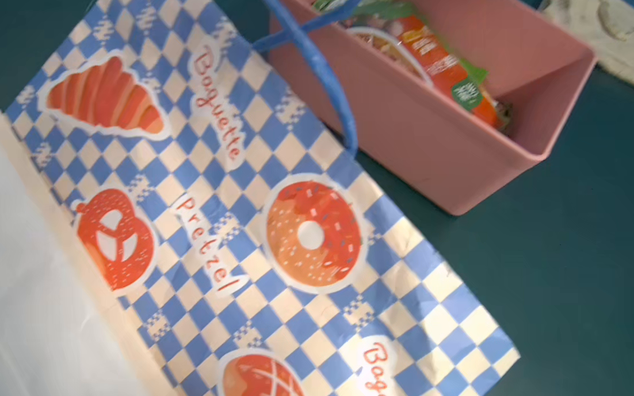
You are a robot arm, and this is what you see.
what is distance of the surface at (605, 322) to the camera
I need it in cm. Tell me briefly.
32.5 cm, roughly.
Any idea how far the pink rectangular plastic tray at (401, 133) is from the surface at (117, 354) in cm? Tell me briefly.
Close to 24.7 cm.
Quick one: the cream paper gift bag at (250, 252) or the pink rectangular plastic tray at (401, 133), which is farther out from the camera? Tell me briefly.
Probably the pink rectangular plastic tray.
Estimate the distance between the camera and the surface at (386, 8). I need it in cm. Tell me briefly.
Somewhere near 39.9 cm.
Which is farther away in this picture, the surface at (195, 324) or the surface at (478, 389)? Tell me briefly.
The more distant is the surface at (195, 324).
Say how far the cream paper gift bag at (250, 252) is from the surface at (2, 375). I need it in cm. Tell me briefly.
13.7 cm
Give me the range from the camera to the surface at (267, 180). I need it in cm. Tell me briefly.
I'd estimate 16.7 cm.
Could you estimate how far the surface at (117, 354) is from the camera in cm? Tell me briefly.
Estimated at 16.4 cm.
